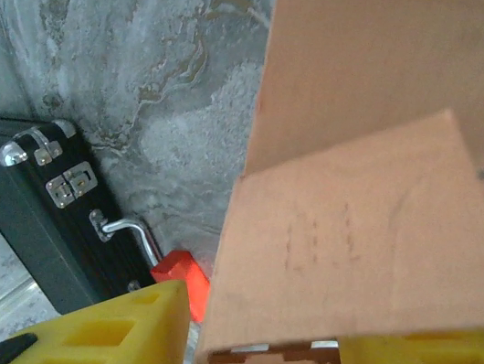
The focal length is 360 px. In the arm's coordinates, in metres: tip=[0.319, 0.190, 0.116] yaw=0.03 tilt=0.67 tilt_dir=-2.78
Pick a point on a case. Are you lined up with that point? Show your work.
Case: at (29, 206)
Going straight down, the gripper lands at: (392, 131)
Error right in the image ≈ -0.259 m
Error up in the image ≈ -0.123 m
Image right, in the arm's axes = (cos(yaw), sin(yaw)) = (cos(0.03), sin(0.03)) = (1.000, 0.030)
Image up, in the arm's axes = (-sin(yaw), cos(yaw)) = (-0.030, 1.000)
Move = error right × image right + error up × image up = -0.259 × (1.000, 0.030) + (-0.123) × (-0.030, 1.000) = (-0.255, -0.131) m
Goal = tip + move = (0.319, 0.190) + (-0.255, -0.131) = (0.064, 0.059) m
Length of the move = √((-0.255)² + (-0.131)²) = 0.287 m
Lined up (within 0.02 m)? 0.287 ≥ 0.02, so no
